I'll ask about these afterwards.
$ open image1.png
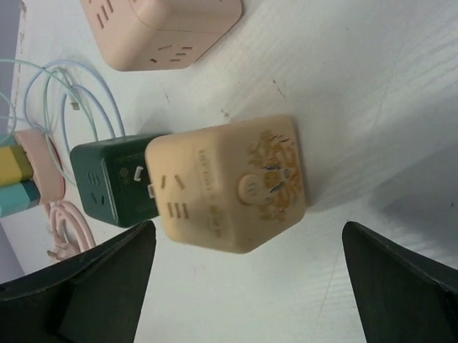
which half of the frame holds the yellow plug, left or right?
left
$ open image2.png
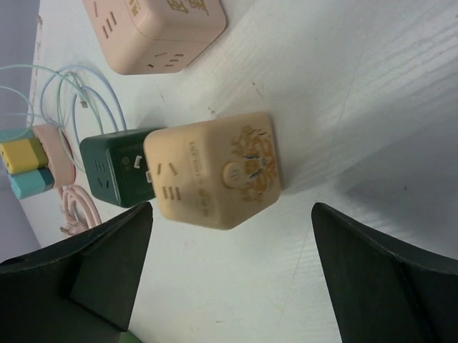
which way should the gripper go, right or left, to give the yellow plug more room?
right
